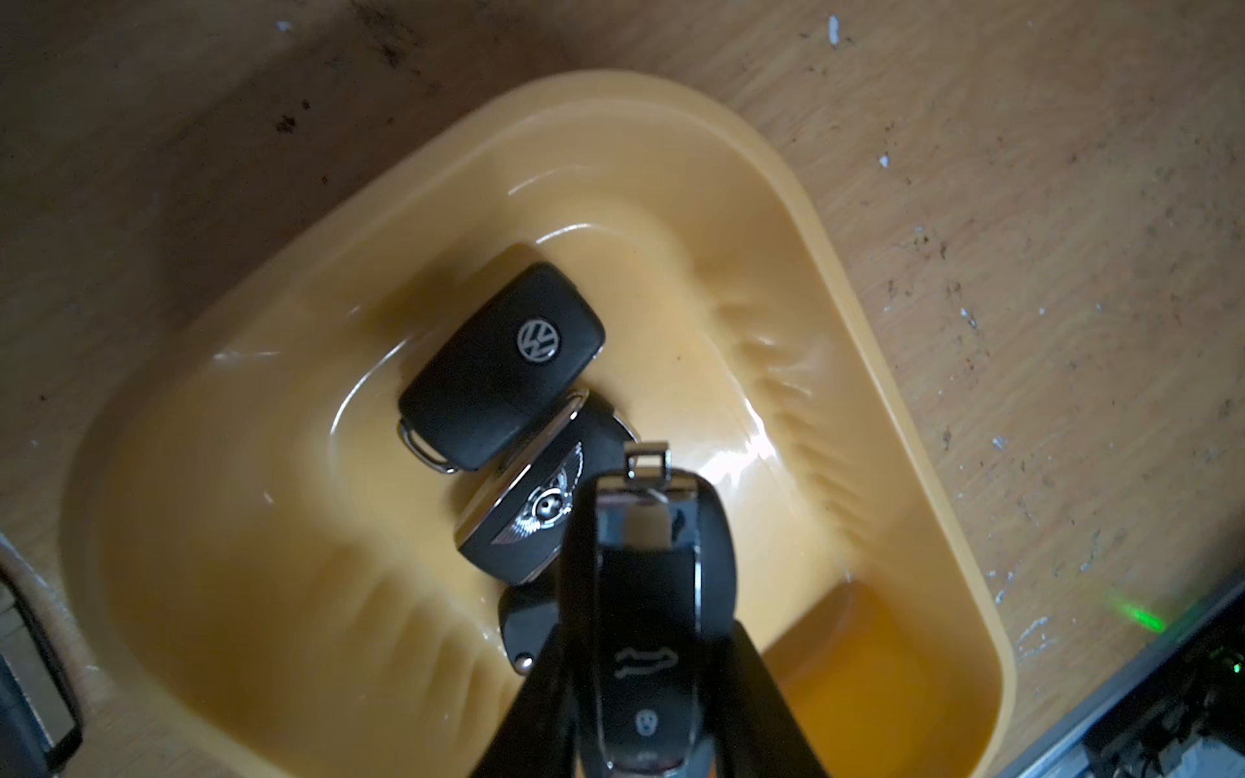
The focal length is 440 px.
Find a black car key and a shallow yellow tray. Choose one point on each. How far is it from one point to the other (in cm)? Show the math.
Black car key: pixel (490, 387), depth ≈ 13.0 cm
Shallow yellow tray: pixel (637, 192), depth ≈ 12.8 cm
Offset across the image ≈ 6.9 cm
Depth offset = 13.0 − 12.8 = 0.2 cm
Total distance = √(offset across the image² + depth offset²) = √(6.9² + 0.2²) = 6.9 cm
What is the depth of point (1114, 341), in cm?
21.9
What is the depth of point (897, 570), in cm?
18.5
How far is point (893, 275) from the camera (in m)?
0.18
